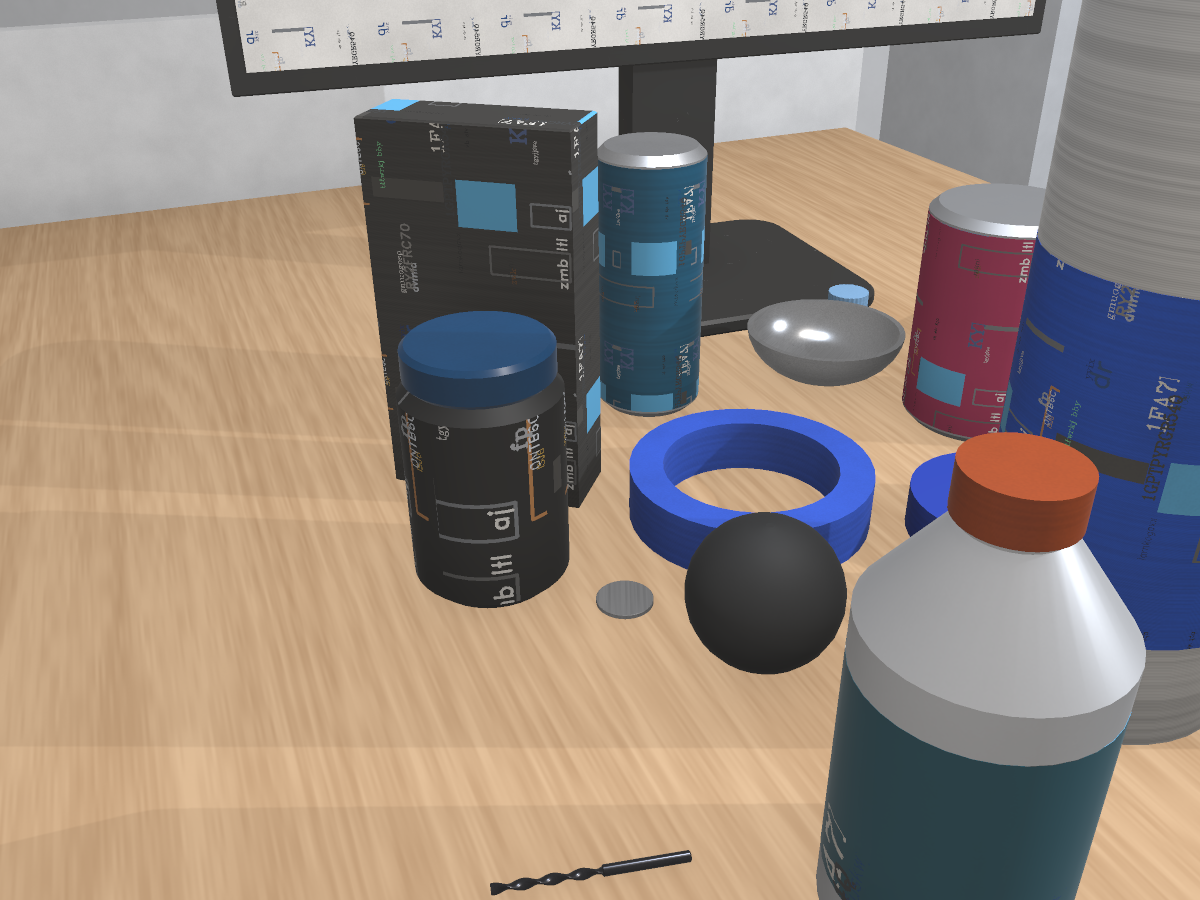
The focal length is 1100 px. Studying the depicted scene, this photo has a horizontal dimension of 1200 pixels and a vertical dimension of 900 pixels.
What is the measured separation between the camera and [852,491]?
1.496 ft

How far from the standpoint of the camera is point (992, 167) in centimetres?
172.4

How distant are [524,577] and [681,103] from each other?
1.228 ft

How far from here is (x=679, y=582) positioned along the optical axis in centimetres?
44.3

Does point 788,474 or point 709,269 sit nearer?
point 788,474

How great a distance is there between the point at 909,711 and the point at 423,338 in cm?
22.7

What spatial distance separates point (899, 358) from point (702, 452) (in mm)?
175

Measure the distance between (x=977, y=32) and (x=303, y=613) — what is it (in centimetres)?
56.5

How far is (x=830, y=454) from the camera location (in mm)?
486

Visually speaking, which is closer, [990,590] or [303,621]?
[990,590]

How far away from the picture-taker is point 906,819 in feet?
0.859

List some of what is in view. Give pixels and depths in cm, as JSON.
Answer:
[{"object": "ball", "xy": [765, 593], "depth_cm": 36.2}, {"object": "box", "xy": [488, 238], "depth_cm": 44.0}]

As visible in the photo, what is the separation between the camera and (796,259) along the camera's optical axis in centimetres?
73.9

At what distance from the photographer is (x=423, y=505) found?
0.409 metres

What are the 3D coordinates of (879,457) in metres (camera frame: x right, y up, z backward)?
(0.134, -0.004, -0.528)

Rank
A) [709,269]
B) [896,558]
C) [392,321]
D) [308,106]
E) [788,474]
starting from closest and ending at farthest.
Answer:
1. [896,558]
2. [392,321]
3. [788,474]
4. [709,269]
5. [308,106]

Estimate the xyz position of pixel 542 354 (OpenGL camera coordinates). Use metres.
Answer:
(-0.020, 0.034, -0.390)

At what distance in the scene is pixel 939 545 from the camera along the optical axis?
9.91 inches
